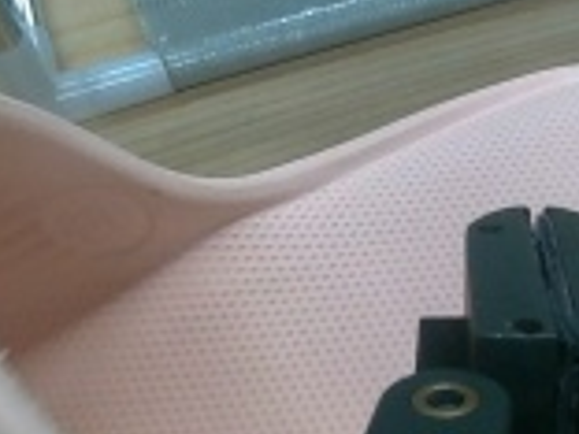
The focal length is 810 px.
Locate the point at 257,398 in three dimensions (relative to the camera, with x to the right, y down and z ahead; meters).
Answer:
(-0.005, 0.034, 0.152)

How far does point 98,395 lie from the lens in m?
0.161

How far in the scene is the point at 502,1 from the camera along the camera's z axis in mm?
217

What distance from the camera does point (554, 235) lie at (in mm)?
106

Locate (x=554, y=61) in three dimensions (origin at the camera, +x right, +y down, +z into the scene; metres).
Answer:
(0.069, -0.041, 0.204)

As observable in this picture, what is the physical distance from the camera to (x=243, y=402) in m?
0.154

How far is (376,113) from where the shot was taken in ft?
0.660

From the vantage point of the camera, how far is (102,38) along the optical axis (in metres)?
0.221

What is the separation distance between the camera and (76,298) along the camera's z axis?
0.163 meters

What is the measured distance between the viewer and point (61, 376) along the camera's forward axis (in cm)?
16.4

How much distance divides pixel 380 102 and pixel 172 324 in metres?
0.078

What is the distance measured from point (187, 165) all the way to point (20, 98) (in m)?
0.038

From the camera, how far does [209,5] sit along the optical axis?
0.222 meters

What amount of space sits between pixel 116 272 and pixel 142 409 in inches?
1.04

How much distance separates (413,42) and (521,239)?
4.59 inches

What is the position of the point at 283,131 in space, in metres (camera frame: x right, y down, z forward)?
(0.000, -0.020, 0.202)
